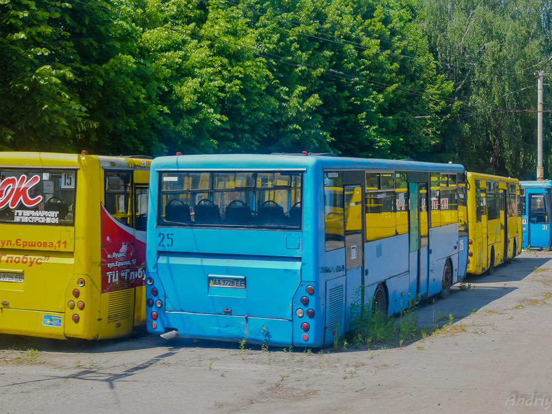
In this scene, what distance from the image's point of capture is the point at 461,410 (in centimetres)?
622

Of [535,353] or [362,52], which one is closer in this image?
[535,353]

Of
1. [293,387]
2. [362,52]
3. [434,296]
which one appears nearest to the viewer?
[293,387]

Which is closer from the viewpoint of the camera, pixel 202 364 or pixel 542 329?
pixel 202 364

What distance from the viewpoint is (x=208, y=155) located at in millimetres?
9363

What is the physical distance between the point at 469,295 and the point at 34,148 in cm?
1093

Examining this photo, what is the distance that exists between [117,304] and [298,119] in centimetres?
1829

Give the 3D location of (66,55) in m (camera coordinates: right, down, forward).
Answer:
(-4.65, -3.37, 14.31)

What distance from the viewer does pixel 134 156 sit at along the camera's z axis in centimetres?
1054

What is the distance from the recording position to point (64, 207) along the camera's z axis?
9.09 meters

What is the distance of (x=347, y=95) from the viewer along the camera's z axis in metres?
33.0

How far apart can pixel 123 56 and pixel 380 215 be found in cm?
837

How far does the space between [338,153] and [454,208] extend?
15556 millimetres

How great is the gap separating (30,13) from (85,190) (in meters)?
6.16

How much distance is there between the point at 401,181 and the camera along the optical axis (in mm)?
12213

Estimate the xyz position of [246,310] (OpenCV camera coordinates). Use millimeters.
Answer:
(-419, 1457, 9014)

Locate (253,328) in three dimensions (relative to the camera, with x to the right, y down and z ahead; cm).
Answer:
(-32, 170, 899)

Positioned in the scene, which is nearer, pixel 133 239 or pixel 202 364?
pixel 202 364

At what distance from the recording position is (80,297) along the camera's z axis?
8.95 metres

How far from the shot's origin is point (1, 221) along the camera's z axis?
30.7 feet

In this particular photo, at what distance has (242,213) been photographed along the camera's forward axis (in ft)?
29.8

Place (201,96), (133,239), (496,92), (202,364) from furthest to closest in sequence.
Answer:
(496,92) → (201,96) → (133,239) → (202,364)

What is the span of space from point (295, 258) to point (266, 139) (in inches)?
737
